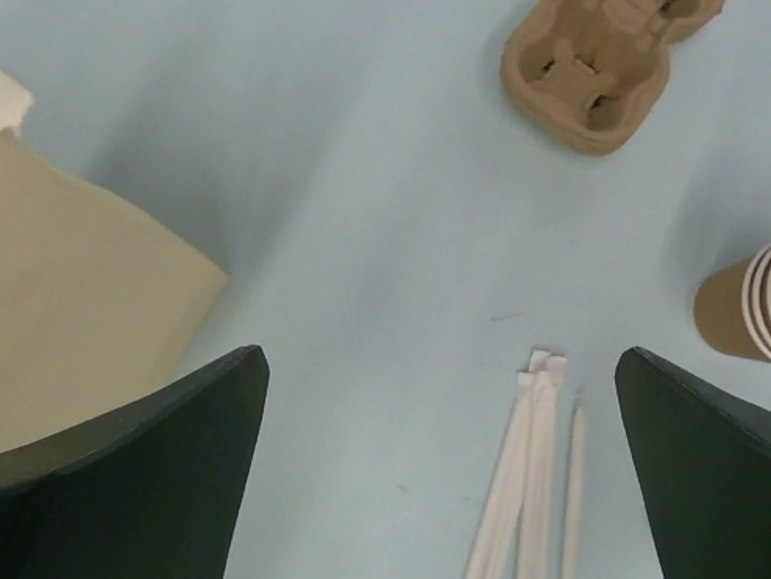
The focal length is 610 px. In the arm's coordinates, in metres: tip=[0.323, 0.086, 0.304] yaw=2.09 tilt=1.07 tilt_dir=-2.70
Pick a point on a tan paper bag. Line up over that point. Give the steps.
Tan paper bag: at (72, 300)
Spot straight below the gripper: (391, 383)
Gap right in the picture ≈ -0.129 m
Gap up in the picture ≈ 0.026 m
Picture right, in the arm's axes = (cos(yaw), sin(yaw)) = (cos(2.09), sin(2.09)) = (-0.496, 0.868)
Picture up, in the arm's axes = (-sin(yaw), cos(yaw)) = (-0.868, -0.496)
Move = gap right · picture right + gap up · picture up = -0.129 · (-0.496, 0.868) + 0.026 · (-0.868, -0.496) = (0.041, -0.125) m
New position = tip + move = (0.323, 0.086) + (0.041, -0.125) = (0.364, -0.039) m
Distance to move = √(0.041² + (-0.125)²) = 0.132 m
Lined up before the move (within 0.02 m)? 0.132 ≥ 0.02, so no
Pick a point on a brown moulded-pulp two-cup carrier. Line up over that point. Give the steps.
Brown moulded-pulp two-cup carrier: at (586, 64)
Spot straight below the gripper: (391, 383)
Gap right in the picture ≈ 0.142 m
Gap up in the picture ≈ 0.236 m
Picture right, in the arm's axes = (cos(yaw), sin(yaw)) = (cos(2.09), sin(2.09)) = (-0.496, 0.868)
Picture up, in the arm's axes = (-sin(yaw), cos(yaw)) = (-0.868, -0.496)
Move = gap right · picture right + gap up · picture up = 0.142 · (-0.496, 0.868) + 0.236 · (-0.868, -0.496) = (-0.275, 0.006) m
New position = tip + move = (0.323, 0.086) + (-0.275, 0.006) = (0.048, 0.092) m
Distance to move = √((-0.275)² + 0.006²) = 0.275 m
Lined up before the move (within 0.02 m)? 0.275 ≥ 0.02, so no
